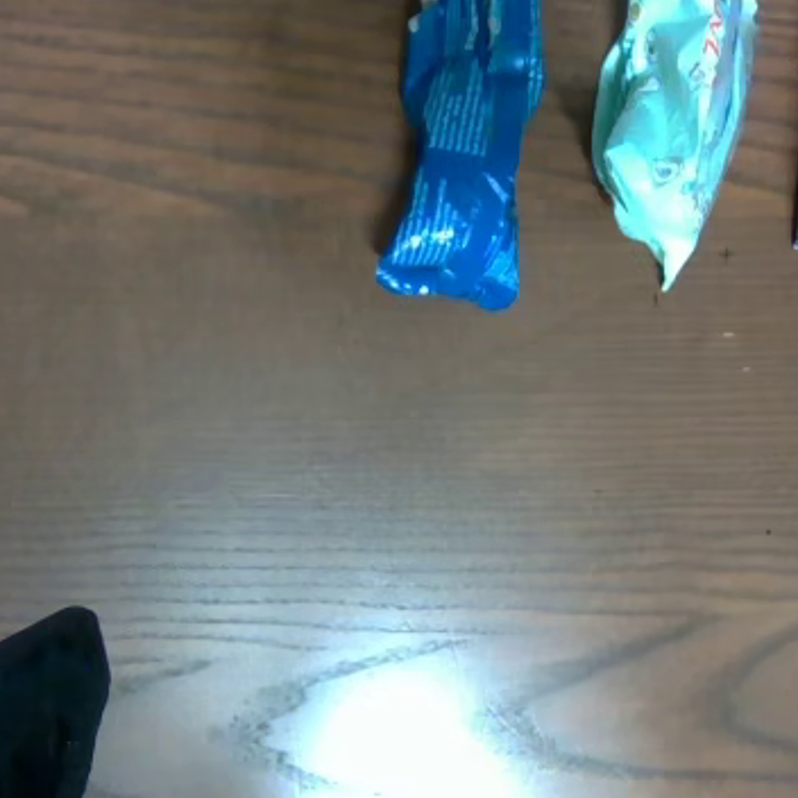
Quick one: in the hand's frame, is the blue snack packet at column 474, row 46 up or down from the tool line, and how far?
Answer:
Looks like 6.7 cm up.
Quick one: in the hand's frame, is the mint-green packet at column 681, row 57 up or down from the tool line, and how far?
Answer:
Looks like 6.4 cm up.
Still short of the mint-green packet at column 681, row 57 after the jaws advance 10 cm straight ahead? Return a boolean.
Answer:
True
